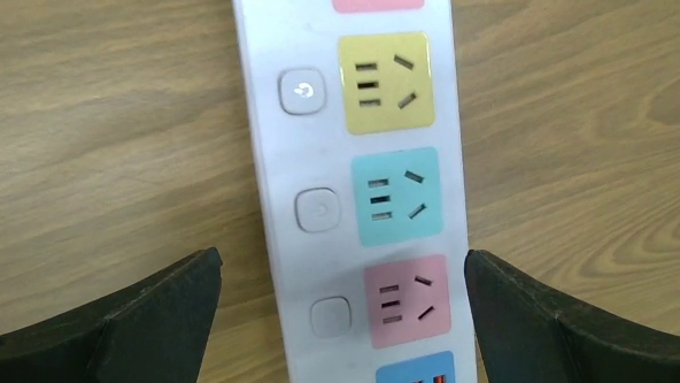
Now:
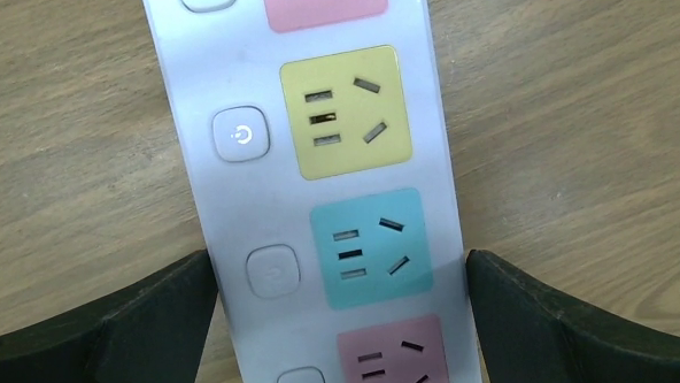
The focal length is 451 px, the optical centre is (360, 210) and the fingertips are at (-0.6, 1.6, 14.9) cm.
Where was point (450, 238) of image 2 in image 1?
[457, 191]
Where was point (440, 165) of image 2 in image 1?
[453, 131]
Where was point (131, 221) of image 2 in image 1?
[174, 169]
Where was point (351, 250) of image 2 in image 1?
[381, 196]
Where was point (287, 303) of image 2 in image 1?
[330, 237]
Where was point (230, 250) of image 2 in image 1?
[283, 188]
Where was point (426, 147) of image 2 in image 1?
[444, 116]
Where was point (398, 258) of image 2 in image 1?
[417, 205]
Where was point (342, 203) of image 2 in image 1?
[377, 155]
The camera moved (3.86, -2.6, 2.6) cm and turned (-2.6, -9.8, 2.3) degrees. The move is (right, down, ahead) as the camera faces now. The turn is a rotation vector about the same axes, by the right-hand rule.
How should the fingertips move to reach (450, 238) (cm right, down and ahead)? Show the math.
Match in image 1: (457, 191)
Lens distortion: small
Corrected for the turn = (457, 191) rotated by (2.6, 9.8, -2.3) degrees = (541, 163)
Shift in x = 541 − 450 = 91 px
Pixels from centre = 541 − 360 = 181 px
Depth = (focal length × move right − pixels from centre × move ahead) ÷ shift = (451 × 3.86 − 181 × 2.6) ÷ 91 = (1740.86 − 470.6) ÷ 91 = 1270.26 ÷ 91 = 14.0 cm
Right of the camera = (x − centre x) × depth ÷ focal length = (450 − 360) × 14.0 ÷ 451 = 2.8 cm
Down from the camera = (y − centre y) × depth ÷ focal length = (238 − 210) × 14.0 ÷ 451 = 0.9 cm
Offset = (right, down, depth) − fingertips = (2.8, 0.9, 14.0) − (-0.6, 1.6, 14.9) = (3.4, -0.7, -0.9) cm
Between the fingers? maybe
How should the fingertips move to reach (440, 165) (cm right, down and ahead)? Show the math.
Match in image 1: (453, 131)
Lens distortion: small
Corrected for the turn = (453, 131) rotated by (2.6, 9.8, -2.3) degrees = (535, 99)
Shift in x = 535 − 440 = 95 px
Pixels from centre = 535 − 360 = 175 px
Depth = (focal length × move right − pixels from centre × move ahead) ÷ shift = (451 × 3.86 − 175 × 2.6) ÷ 95 = (1740.86 − 455) ÷ 95 = 1285.86 ÷ 95 = 13.5 cm
Right of the camera = (x − centre x) × depth ÷ focal length = (440 − 360) × 13.5 ÷ 451 = 2.4 cm
Down from the camera = (y − centre y) × depth ÷ focal length = (165 − 210) × 13.5 ÷ 451 = -1.3 cm
Offset = (right, down, depth) − fingertips = (2.4, -1.3, 13.5) − (-0.6, 1.6, 14.9) = (3.0, -2.9, -1.4) cm
Between the fingers? no
